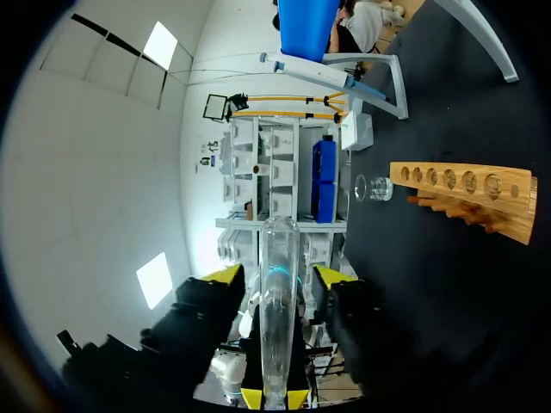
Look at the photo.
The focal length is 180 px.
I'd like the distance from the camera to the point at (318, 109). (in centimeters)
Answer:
The point at (318, 109) sits about 213.8 cm away.
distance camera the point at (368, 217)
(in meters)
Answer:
It's roughly 0.515 m from the lens.
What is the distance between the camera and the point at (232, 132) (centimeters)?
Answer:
Close to 177.6 cm.
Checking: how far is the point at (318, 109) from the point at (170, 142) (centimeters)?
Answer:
~205.8 cm
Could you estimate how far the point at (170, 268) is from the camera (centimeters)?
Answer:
217.2 cm, roughly.
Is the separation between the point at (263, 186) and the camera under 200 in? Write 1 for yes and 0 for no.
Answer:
1
